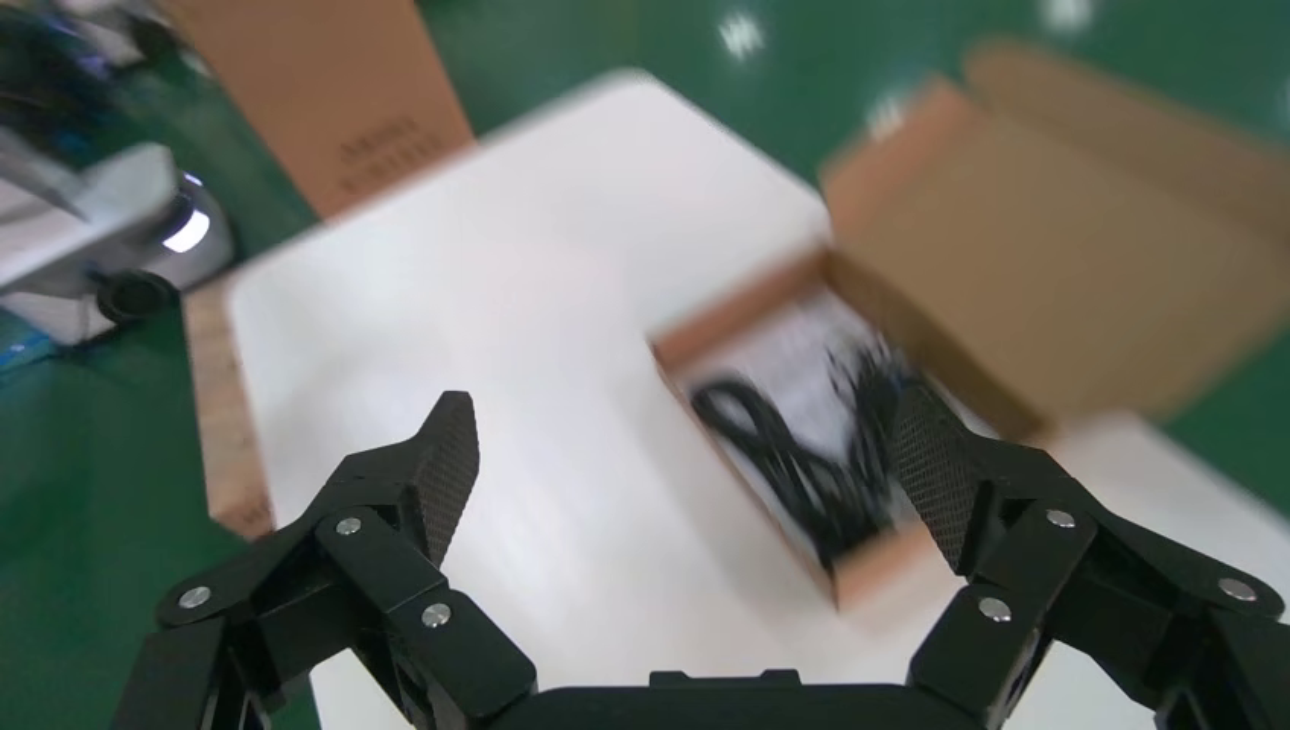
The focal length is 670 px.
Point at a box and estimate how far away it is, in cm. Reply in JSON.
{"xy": [1054, 251], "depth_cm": 44.2}
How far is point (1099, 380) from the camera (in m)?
0.398
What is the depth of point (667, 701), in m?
0.067
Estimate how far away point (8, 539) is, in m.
1.811
